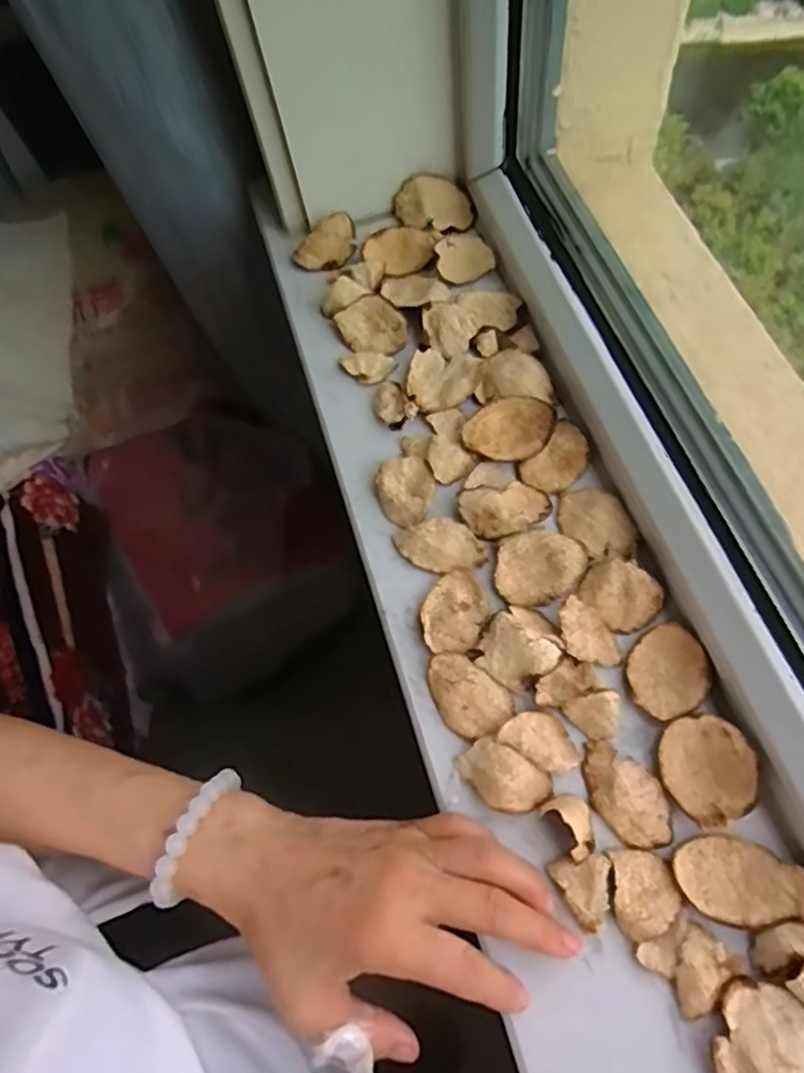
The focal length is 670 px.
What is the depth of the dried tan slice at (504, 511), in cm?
39.8
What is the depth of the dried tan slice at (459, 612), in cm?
38.1
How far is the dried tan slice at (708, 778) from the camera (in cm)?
32.7
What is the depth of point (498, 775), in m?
0.33
